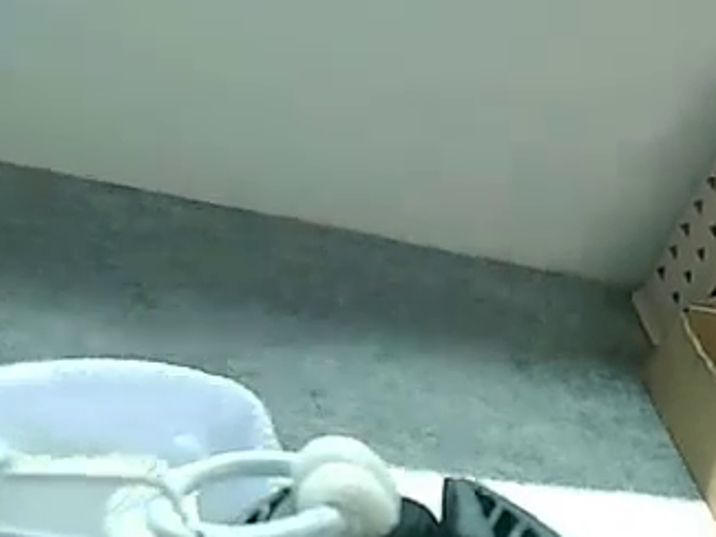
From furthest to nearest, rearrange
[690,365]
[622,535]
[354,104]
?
[354,104] > [690,365] > [622,535]

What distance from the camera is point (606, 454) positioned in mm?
452

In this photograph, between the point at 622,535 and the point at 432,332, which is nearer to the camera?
the point at 622,535

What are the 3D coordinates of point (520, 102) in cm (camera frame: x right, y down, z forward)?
(8.7, -8.9, 53.1)

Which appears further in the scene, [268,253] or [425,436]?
[268,253]

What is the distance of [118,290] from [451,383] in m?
0.157

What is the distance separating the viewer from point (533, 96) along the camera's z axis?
1.740ft

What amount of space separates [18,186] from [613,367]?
30.8 centimetres

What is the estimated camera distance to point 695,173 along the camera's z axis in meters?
0.570

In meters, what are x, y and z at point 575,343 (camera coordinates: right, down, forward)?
(0.115, 0.040, 0.520)

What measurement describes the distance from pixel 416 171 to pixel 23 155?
199mm

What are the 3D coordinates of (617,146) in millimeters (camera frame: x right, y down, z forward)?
(146, -69, 555)

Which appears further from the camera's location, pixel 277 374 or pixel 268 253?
pixel 268 253

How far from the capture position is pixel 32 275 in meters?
0.453

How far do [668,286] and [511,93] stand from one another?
0.461 ft

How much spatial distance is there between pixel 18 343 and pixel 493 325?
228mm

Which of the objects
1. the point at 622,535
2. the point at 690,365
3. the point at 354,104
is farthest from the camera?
the point at 354,104

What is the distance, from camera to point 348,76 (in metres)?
0.511

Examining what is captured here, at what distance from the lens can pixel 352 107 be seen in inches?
20.57

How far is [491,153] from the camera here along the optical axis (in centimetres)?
55.0

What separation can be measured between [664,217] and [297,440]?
29.2cm

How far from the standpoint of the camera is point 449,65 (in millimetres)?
513

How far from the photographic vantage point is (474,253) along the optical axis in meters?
0.588
